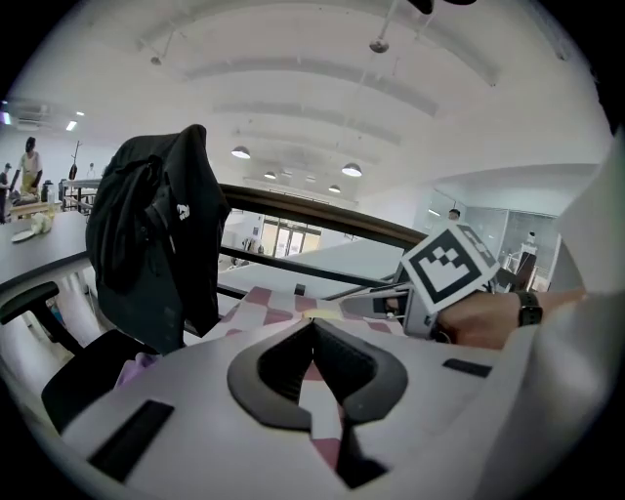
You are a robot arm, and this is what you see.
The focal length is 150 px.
the depth at point x=365, y=145?
a: 1778 mm b: 6082 mm c: 3289 mm d: 961 mm
Answer: c
What distance separates point x=421, y=326 from the camera?
a: 69 mm b: 40 mm c: 118 mm
Answer: c
closer to camera: point x=291, y=138 or point x=405, y=233?
a: point x=291, y=138 b: point x=405, y=233
Answer: b
Which one is closer up, point x=364, y=129 or point x=336, y=229?
a: point x=364, y=129 b: point x=336, y=229
Answer: b
Estimate how far point x=405, y=233 lies from point x=365, y=145 in the physical scene.
a: 17879 mm b: 4061 mm c: 8521 mm
Answer: b
In this picture, how far from the camera is point x=388, y=229?
a: 693 mm b: 431 mm
Answer: b
